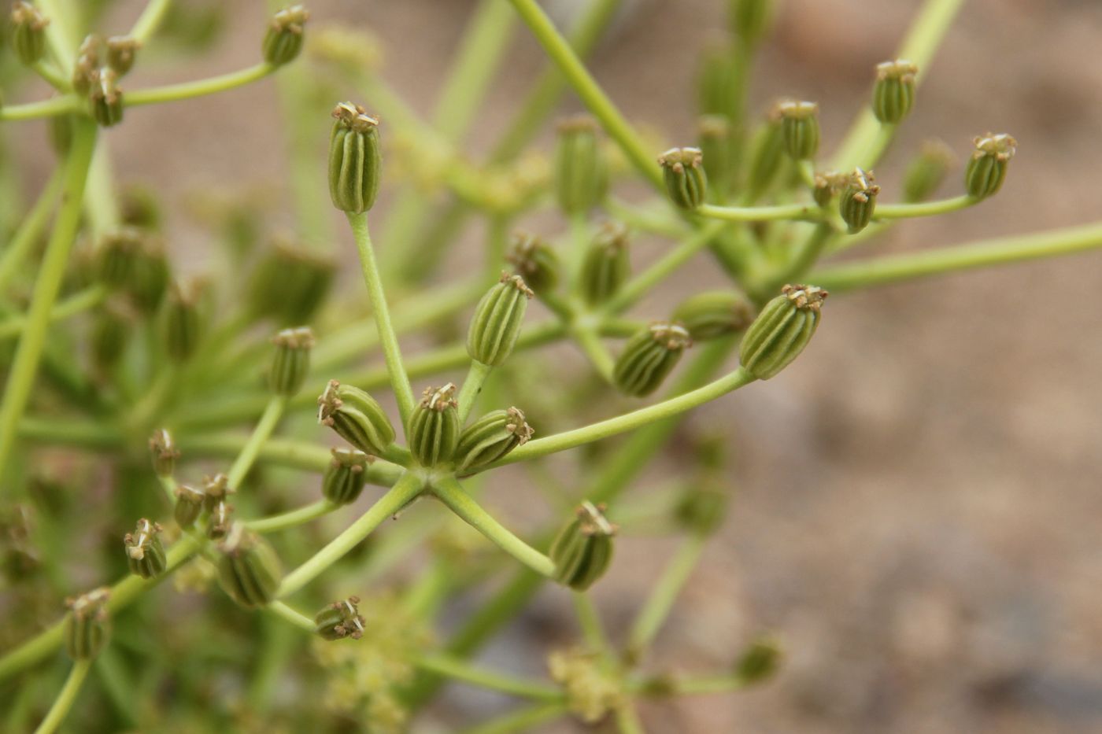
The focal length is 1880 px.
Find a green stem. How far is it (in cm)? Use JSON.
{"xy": [382, 315], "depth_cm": 10.2}
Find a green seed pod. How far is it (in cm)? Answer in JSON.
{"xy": [354, 159], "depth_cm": 10.4}
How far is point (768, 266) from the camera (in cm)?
12.8
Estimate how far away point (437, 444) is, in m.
0.10
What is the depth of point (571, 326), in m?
0.13
